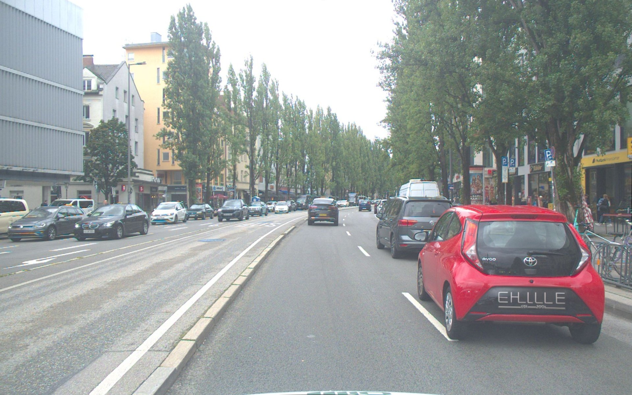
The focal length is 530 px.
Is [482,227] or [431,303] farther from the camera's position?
[431,303]

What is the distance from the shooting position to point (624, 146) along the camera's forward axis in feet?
106

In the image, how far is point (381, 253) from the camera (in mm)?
15293

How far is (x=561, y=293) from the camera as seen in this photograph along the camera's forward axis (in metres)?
5.45

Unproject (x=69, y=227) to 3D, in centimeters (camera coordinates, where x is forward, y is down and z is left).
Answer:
(2464, 147, 1167)

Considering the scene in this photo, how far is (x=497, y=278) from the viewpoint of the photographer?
5515mm

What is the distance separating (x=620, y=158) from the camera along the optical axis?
3220cm

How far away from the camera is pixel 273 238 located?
63.0 ft

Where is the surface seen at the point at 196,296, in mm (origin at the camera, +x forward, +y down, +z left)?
(7593, 1393, 1784)

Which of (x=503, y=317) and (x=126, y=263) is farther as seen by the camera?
(x=126, y=263)

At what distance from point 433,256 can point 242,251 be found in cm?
778

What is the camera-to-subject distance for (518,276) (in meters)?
5.43

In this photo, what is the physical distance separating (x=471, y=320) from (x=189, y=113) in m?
63.8

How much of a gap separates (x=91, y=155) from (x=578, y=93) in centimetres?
6103

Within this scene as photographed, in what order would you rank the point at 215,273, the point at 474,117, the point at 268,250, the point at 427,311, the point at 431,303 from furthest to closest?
the point at 474,117, the point at 268,250, the point at 215,273, the point at 431,303, the point at 427,311

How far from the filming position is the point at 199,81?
6734 cm

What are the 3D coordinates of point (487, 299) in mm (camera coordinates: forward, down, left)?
(5453, 1027, -1708)

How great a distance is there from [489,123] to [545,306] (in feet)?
63.1

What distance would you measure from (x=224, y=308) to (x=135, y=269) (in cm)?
455

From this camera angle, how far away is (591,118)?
1961 cm

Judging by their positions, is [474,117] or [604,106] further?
[474,117]

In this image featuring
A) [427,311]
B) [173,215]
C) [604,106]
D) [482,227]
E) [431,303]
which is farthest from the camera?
[173,215]

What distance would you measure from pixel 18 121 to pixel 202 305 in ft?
153
